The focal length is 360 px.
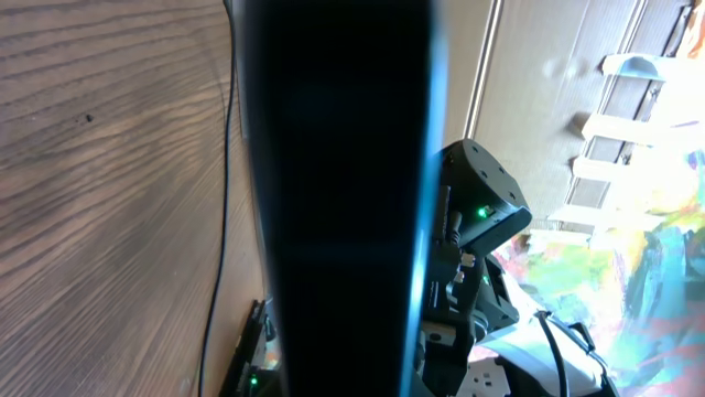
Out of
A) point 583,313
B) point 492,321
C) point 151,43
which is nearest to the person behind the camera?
point 151,43

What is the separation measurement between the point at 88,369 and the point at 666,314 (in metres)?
1.584

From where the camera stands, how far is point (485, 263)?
0.287 meters

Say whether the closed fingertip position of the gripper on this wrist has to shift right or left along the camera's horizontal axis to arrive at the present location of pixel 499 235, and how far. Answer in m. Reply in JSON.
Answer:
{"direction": "right", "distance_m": 0.100}

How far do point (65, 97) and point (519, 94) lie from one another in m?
0.887

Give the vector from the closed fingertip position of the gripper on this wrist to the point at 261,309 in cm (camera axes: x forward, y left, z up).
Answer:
(52.9, 15.9, -15.8)

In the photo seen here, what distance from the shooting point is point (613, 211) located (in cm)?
100.1

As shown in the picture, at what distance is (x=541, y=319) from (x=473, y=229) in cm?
15.7

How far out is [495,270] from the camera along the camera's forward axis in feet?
0.970

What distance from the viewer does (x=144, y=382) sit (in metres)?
0.272

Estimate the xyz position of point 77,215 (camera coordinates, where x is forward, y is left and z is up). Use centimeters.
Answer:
(19.2, 15.0, -0.9)

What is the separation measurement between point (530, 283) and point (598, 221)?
0.274 metres

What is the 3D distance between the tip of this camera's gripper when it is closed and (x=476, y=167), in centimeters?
15.0

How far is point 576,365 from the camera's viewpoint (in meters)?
0.356

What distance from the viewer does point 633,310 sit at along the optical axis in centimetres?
118.0

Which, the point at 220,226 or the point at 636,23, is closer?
the point at 220,226

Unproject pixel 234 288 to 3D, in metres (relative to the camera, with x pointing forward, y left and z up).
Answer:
(0.478, 0.160, -0.119)

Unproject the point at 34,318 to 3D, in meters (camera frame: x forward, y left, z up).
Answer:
(0.170, 0.153, -0.057)

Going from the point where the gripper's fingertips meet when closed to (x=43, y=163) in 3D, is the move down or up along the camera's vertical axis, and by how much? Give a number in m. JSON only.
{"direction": "up", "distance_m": 0.051}

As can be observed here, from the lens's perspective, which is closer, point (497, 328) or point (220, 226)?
point (497, 328)

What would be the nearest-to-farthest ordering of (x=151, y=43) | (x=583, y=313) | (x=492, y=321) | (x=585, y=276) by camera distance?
(x=151, y=43)
(x=492, y=321)
(x=585, y=276)
(x=583, y=313)

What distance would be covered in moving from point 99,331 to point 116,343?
0.072 ft

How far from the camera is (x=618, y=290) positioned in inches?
44.95

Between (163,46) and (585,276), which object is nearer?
(163,46)

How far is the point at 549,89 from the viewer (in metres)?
0.845

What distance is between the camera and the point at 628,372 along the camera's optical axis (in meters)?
1.315

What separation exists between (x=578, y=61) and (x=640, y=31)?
13.3cm
